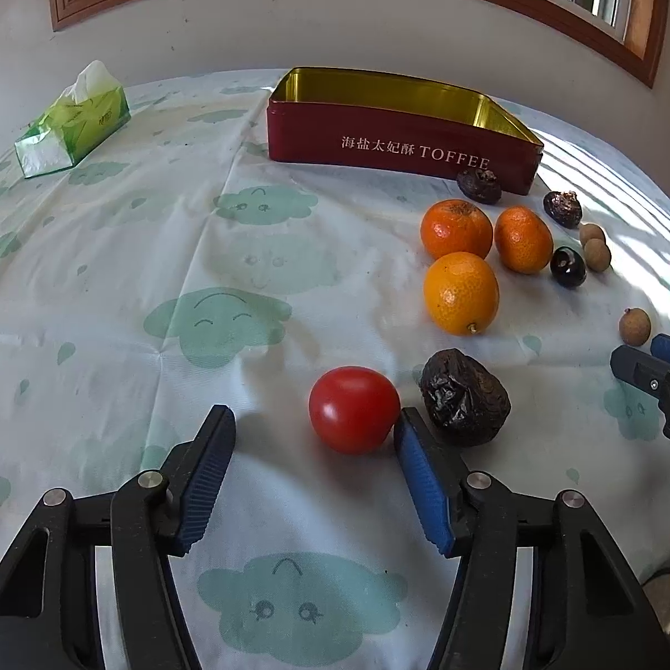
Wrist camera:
Input: As a shutter curtain closes across the frame starting from the right, which is hidden last, the red tomato located at (353, 402) or the wrinkled dark brown round fruit located at (467, 402)?
Output: the red tomato
Input: A tool is carried from the wrinkled dark brown round fruit located at (467, 402) straight over to the red tomato located at (353, 402). Does it head left or right in the picture?
Output: left
